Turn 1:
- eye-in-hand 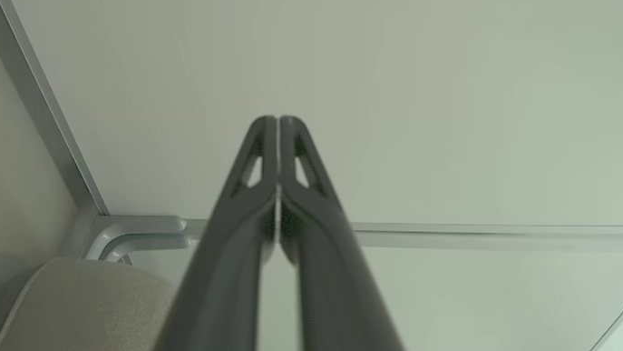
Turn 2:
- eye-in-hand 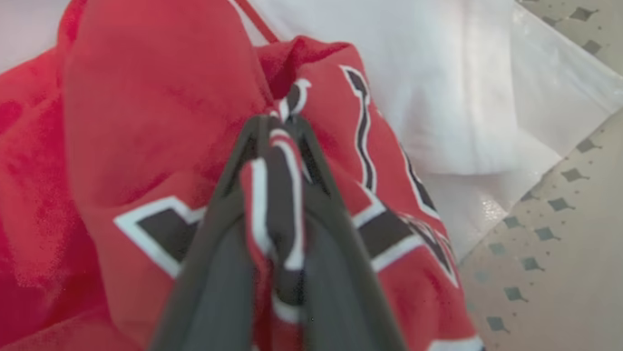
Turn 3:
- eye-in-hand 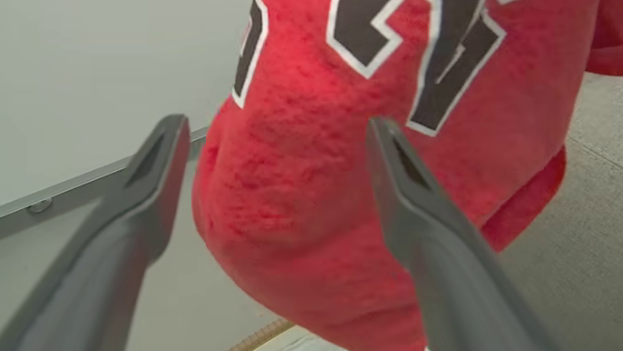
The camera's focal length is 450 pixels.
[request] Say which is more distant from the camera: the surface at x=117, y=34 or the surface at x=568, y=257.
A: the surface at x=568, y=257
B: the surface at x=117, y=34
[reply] B
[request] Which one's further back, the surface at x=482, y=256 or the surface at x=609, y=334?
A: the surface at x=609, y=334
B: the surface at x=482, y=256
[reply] A
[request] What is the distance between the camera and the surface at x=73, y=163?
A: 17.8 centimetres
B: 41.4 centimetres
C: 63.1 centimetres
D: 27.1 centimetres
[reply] C
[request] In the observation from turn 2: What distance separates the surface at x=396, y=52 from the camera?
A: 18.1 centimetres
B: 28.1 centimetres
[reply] A
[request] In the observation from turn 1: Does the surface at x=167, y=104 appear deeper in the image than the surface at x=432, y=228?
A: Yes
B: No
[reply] B
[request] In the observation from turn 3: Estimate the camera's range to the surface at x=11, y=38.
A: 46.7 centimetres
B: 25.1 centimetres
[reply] A
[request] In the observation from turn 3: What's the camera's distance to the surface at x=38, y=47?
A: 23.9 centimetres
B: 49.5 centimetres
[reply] B
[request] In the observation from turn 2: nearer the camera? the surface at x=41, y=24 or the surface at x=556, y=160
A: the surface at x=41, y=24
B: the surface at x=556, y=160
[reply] A
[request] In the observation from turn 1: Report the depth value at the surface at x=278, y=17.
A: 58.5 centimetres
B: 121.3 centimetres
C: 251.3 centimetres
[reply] A
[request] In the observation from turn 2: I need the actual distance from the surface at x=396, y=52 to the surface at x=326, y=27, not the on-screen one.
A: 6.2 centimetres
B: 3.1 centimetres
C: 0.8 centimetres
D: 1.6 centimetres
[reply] B
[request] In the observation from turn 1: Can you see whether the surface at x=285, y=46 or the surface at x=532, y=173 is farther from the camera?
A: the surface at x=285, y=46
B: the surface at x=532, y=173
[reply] B
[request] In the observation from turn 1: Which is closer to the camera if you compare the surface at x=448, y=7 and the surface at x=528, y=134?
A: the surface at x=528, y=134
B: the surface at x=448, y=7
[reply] B
